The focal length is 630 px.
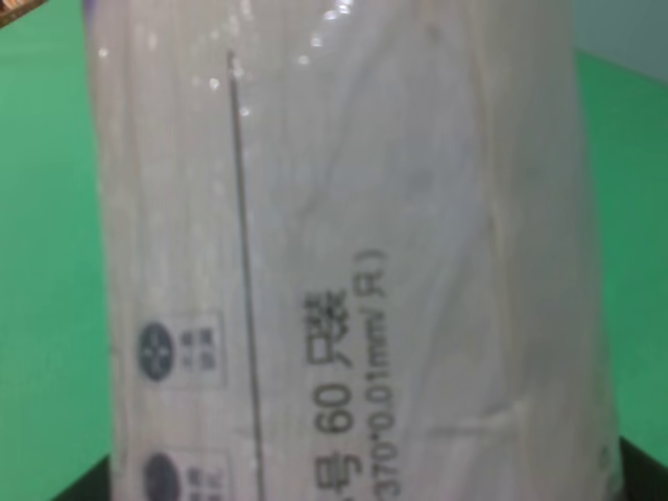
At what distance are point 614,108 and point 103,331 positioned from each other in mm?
423

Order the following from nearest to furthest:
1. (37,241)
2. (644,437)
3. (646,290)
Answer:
(644,437)
(646,290)
(37,241)

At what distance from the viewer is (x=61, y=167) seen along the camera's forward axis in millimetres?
547

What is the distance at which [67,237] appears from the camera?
1.613ft

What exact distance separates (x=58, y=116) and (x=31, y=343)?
0.26 meters

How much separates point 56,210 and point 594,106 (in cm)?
44.1

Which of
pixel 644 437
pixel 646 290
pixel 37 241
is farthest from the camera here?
pixel 37 241

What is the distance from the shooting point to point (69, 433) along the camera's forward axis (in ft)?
1.26

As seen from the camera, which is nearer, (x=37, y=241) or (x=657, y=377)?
(x=657, y=377)

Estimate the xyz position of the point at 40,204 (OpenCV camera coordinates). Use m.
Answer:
(-0.239, -0.042, 0.520)

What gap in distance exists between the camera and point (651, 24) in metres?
0.47

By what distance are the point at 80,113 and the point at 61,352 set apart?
0.876 feet

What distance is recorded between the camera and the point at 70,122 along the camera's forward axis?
1.924 ft

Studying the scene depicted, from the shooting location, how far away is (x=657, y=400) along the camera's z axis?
35.3 centimetres

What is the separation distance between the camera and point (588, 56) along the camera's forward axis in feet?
1.74

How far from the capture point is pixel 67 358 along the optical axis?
0.42 metres

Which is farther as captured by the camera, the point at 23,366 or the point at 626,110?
the point at 626,110

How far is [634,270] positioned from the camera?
408 millimetres

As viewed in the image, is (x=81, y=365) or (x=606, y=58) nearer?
(x=81, y=365)

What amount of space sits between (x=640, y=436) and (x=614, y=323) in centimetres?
7.3

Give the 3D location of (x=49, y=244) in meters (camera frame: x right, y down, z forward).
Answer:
(-0.217, -0.008, 0.489)

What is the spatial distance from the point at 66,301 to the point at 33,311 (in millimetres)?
23

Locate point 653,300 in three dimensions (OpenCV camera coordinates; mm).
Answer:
(200, 28, 393)
